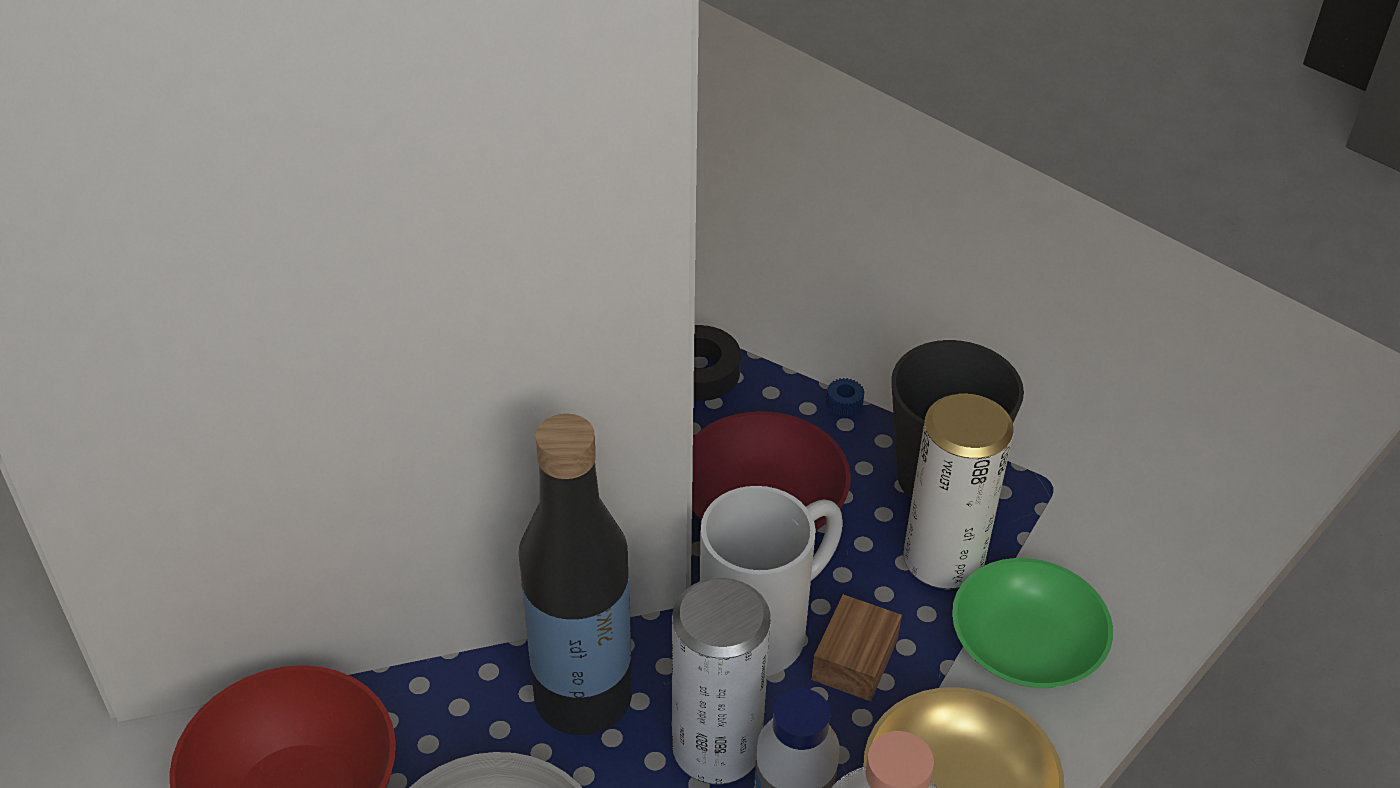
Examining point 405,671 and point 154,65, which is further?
point 405,671

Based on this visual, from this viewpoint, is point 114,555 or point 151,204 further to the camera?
point 114,555

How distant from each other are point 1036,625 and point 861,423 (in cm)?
20.4

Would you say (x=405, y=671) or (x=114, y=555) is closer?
(x=114, y=555)

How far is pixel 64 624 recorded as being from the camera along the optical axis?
101.8cm

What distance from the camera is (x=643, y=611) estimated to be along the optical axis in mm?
1025

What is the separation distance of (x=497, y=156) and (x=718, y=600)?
0.895ft

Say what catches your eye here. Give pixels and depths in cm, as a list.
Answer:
- can (719, 678): 86.1 cm

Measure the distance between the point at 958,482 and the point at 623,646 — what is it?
22.3 centimetres

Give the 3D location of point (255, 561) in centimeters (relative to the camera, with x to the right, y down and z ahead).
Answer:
(-24.8, 9.3, 89.9)

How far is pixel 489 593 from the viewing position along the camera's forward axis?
97.2 centimetres

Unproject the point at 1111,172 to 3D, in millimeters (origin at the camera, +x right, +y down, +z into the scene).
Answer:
(719, -387, 2815)

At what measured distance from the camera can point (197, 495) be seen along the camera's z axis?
2.795 feet

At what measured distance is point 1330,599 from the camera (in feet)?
7.10

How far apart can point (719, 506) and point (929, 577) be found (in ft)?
0.53

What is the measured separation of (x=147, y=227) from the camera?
2.383 feet

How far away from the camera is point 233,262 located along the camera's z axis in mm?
752

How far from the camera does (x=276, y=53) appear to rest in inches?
26.85
